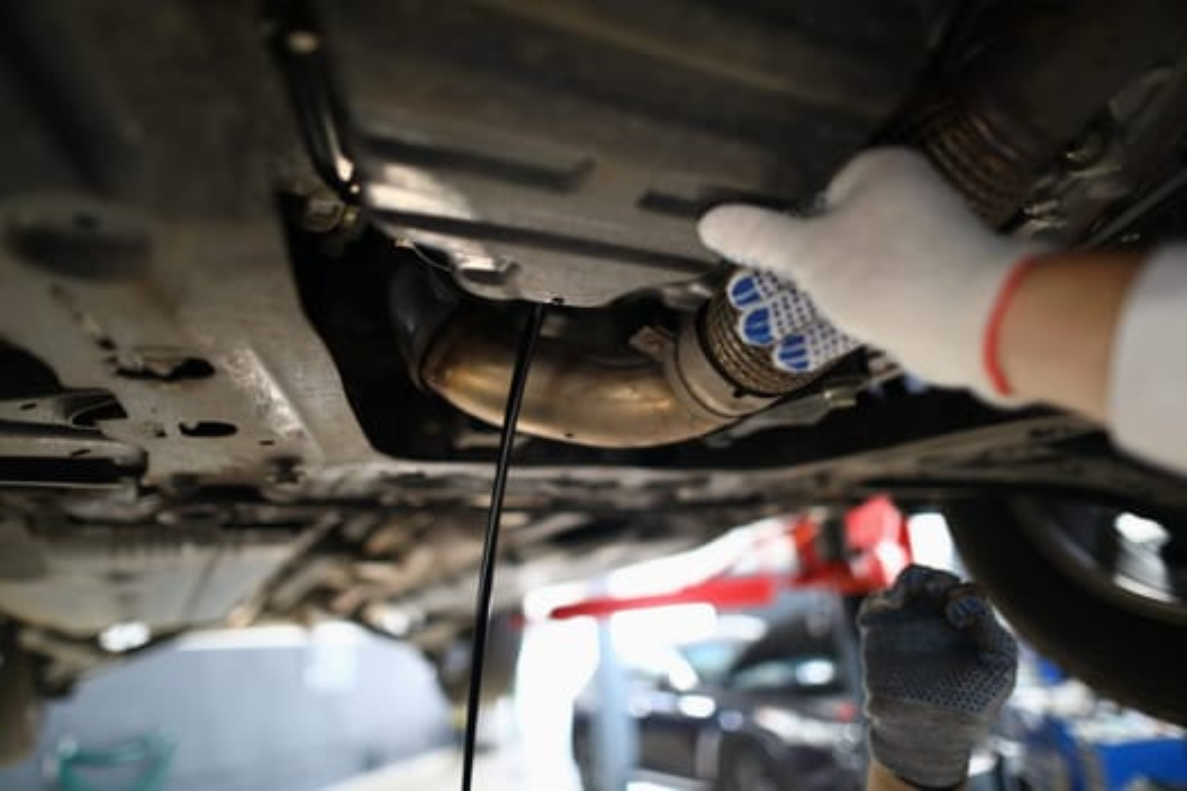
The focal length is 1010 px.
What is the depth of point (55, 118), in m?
0.508
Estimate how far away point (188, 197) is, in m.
0.532
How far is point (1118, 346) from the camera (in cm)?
45.7
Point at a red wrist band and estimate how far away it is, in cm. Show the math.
Pixel: (995, 326)
Opposite edges: (993, 392), (1023, 258)
Apparent size = sqrt((1023 - 993)^2 + (392 - 258)^2) = 137 px
Actual size: about 6.8 cm
Distance from the camera = focal length * actual size / apparent size = 1010 * 6.8 / 137 = 50.1 cm
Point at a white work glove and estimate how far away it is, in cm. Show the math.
Pixel: (889, 263)
Opposite edges: (717, 209), (993, 308)
Apparent size = sqrt((993 - 717)^2 + (308 - 209)^2) = 293 px
Actual size: about 15.9 cm
Distance from the camera = focal length * actual size / apparent size = 1010 * 15.9 / 293 = 54.8 cm
